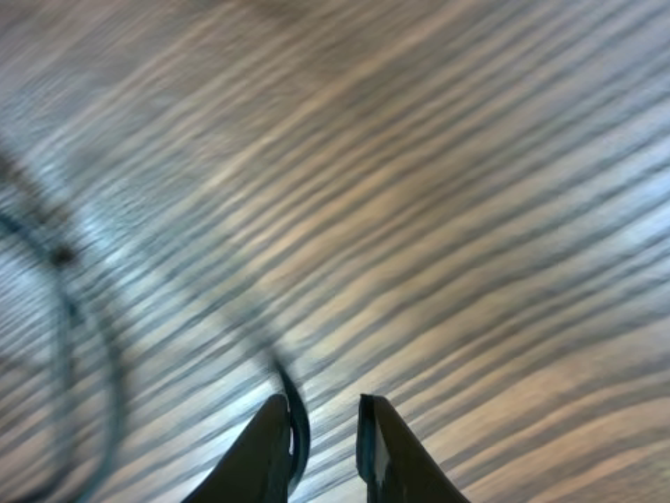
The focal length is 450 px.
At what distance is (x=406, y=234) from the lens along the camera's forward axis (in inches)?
4.97

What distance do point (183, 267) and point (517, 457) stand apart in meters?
0.12

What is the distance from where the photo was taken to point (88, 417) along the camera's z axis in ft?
0.49

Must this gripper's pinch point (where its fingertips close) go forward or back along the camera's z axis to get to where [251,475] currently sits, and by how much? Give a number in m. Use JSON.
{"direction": "back", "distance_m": 0.033}

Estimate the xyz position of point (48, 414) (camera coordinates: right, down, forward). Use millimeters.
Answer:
(-96, 55, 150)

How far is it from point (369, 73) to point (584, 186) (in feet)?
0.21

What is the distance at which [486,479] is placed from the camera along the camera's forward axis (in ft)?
0.49

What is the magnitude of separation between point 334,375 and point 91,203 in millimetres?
87

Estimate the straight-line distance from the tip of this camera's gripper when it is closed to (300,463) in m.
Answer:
0.07

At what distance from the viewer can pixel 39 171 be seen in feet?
0.41

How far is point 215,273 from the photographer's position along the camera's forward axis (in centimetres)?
13.2

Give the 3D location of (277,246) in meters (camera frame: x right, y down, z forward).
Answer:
(-0.017, -0.001, 0.129)

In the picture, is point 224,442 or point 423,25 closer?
point 423,25

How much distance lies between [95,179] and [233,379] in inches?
2.83

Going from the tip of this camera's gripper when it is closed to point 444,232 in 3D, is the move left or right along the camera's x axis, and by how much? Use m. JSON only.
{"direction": "right", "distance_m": 0.031}

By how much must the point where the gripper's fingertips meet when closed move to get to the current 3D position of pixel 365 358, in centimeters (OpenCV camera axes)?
(1.0, -0.2, 4.4)

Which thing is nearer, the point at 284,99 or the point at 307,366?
the point at 284,99

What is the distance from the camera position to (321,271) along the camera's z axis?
13.1 centimetres

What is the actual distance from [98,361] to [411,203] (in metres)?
0.11

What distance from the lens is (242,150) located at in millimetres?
121

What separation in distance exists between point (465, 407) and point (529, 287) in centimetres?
4.3

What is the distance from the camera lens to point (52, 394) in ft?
0.48

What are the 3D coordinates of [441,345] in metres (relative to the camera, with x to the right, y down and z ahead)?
(0.032, 0.028, 0.136)

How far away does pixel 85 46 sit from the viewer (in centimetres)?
11.5
